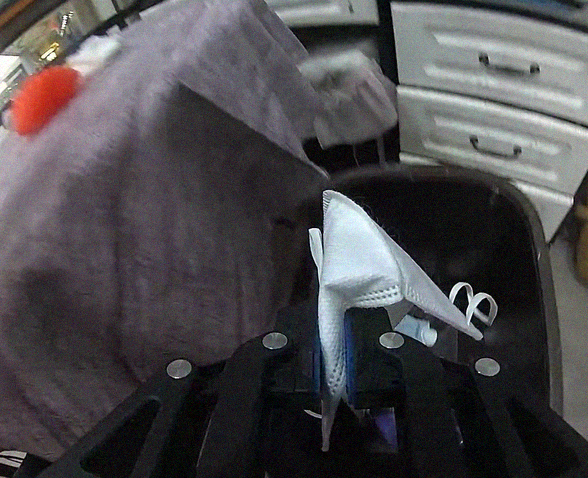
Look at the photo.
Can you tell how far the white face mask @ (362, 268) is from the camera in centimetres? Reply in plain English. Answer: From the look of it, the white face mask @ (362, 268) is 10.3 cm from the camera.
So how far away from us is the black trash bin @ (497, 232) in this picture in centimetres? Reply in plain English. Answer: The distance from the camera to the black trash bin @ (497, 232) comes out to 24.4 cm.
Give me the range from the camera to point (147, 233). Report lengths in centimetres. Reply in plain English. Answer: The image puts point (147, 233) at a depth of 13.1 cm.
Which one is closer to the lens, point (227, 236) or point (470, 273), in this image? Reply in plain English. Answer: Looking at point (227, 236) and point (470, 273), the camera sits closer to point (227, 236).
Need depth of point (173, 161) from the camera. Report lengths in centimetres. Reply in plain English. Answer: Seen from the camera, point (173, 161) lies at a depth of 13.6 cm.
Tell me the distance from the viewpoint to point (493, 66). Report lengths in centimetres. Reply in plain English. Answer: From the viewpoint of this photo, point (493, 66) is 37.9 cm away.
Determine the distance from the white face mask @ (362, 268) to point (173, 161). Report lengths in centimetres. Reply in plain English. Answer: The real-world distance between the white face mask @ (362, 268) and point (173, 161) is approximately 9.8 cm.
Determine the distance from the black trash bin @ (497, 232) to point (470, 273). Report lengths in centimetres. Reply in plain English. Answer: The distance separating the black trash bin @ (497, 232) and point (470, 273) is roughly 8.4 cm.
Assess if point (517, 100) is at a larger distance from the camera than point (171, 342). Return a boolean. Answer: true
